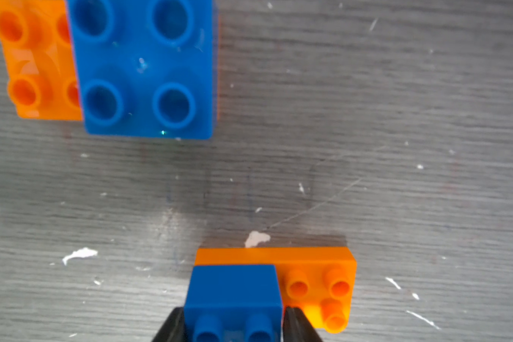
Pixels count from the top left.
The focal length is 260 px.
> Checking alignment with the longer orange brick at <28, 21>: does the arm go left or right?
left
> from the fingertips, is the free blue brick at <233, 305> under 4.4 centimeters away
Yes.
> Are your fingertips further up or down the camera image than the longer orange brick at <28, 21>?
Down.
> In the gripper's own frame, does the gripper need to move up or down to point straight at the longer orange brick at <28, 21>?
Up.
